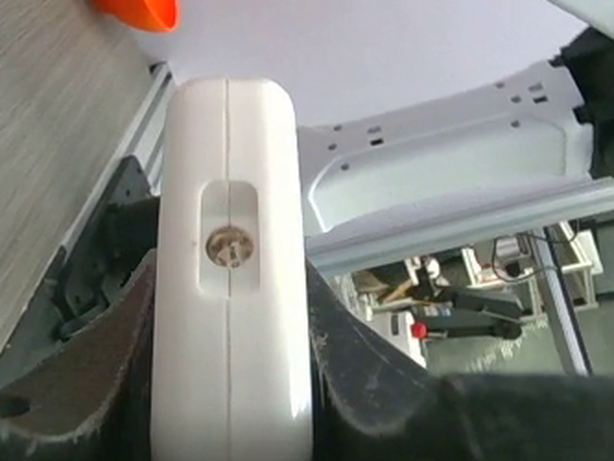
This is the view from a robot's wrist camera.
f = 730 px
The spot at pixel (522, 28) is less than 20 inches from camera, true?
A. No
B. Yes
A.
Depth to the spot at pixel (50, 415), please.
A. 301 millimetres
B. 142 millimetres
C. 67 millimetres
C.
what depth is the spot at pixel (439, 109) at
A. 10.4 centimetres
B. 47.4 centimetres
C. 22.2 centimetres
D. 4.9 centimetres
B.
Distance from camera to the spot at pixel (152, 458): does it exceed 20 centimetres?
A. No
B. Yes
A.
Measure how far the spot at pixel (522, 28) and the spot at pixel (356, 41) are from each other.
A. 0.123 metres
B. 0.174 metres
B.
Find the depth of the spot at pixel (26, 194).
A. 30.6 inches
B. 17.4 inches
B.
